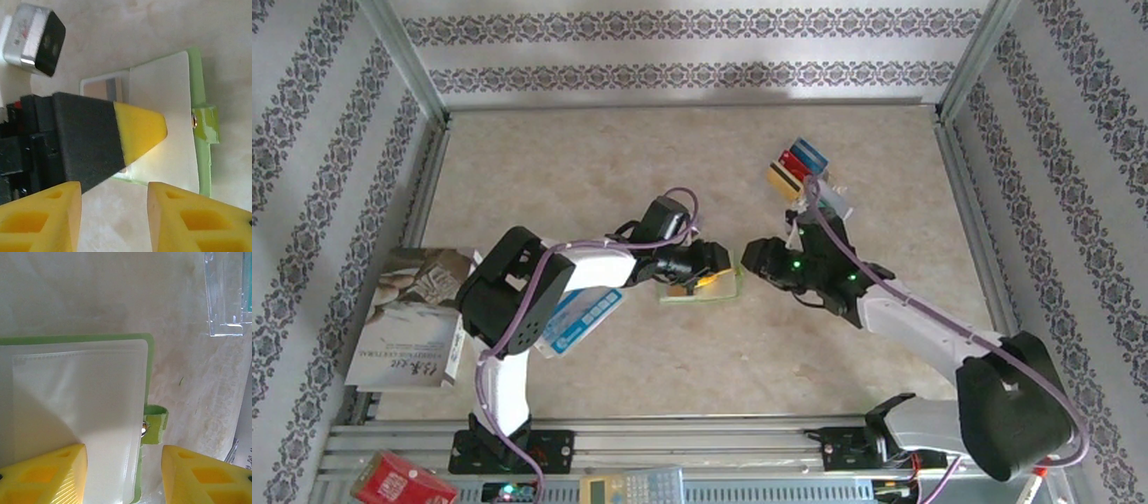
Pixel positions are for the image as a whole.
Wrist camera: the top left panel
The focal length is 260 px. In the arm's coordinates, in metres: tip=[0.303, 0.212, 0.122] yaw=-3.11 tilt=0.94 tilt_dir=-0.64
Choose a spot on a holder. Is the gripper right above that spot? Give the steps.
Holder: at (165, 108)
Going straight down, the gripper lands at: (237, 160)
Gap right in the picture ≈ -0.043 m
Gap up in the picture ≈ 0.035 m
Picture right, in the arm's axes = (cos(yaw), sin(yaw)) = (cos(-3.11), sin(-3.11)) = (-1.000, -0.032)
Picture up, in the arm's axes = (-sin(yaw), cos(yaw)) = (0.032, -1.000)
Move = gap right × picture right + gap up × picture up = -0.043 × (-1.000, -0.032) + 0.035 × (0.032, -1.000) = (0.044, -0.034) m
New position = tip + move = (0.303, 0.212) + (0.044, -0.034) = (0.347, 0.178) m
Length of the move = √(0.044² + (-0.034)²) = 0.056 m
Lined up (within 0.02 m)? 0.056 ≥ 0.02, so no
